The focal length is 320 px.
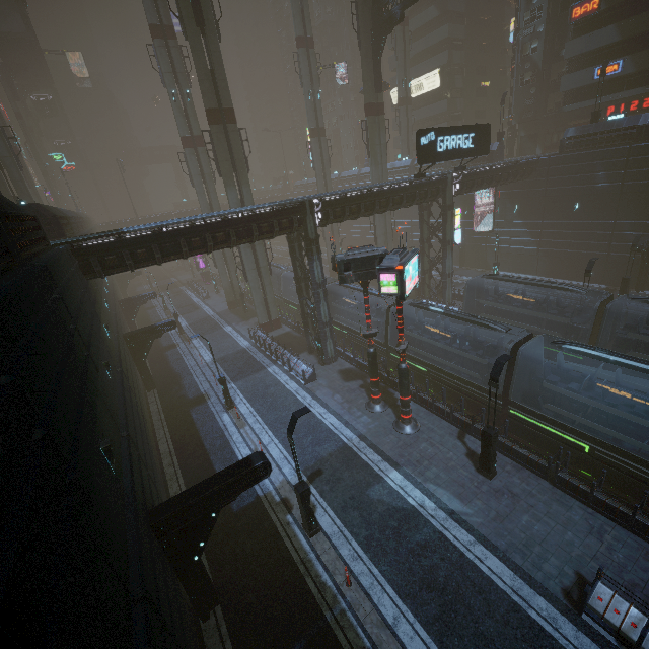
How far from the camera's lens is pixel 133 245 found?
15758 mm

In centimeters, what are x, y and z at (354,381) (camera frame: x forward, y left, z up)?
(2247, -207, -397)

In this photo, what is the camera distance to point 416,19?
4928 centimetres

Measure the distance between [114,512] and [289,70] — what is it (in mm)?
98236

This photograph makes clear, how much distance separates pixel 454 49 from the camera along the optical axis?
48156 millimetres

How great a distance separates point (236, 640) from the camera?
10.3 metres

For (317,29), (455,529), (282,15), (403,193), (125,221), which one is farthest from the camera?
(282,15)

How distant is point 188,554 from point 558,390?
595 inches

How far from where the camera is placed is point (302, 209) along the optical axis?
19812 mm

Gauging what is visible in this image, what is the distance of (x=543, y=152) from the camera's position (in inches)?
1598

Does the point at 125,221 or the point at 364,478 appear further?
the point at 125,221

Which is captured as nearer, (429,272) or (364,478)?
(364,478)

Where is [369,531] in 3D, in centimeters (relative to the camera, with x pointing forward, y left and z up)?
(1284, -178, -820)

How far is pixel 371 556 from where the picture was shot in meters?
12.0

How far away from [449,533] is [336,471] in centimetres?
549

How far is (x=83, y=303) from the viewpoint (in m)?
12.5

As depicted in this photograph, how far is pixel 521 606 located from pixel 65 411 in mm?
13622

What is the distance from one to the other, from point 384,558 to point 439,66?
61.1 meters

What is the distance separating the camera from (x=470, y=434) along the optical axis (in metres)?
16.6

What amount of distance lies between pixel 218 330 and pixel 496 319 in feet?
87.5

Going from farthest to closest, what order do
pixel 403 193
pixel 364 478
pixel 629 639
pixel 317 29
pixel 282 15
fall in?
1. pixel 282 15
2. pixel 317 29
3. pixel 403 193
4. pixel 364 478
5. pixel 629 639

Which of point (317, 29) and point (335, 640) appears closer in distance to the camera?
point (335, 640)

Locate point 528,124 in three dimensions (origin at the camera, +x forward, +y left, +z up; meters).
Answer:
(42.53, -26.78, 26.25)
